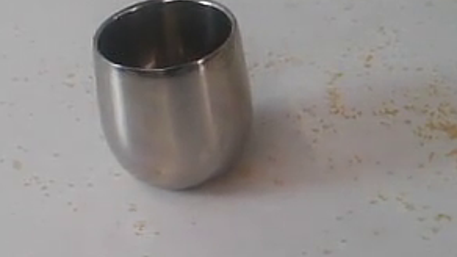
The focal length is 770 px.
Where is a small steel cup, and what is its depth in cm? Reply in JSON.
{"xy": [191, 130], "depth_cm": 34.1}
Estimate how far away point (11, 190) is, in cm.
39.6
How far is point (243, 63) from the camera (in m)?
0.352
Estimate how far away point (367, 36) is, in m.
0.459
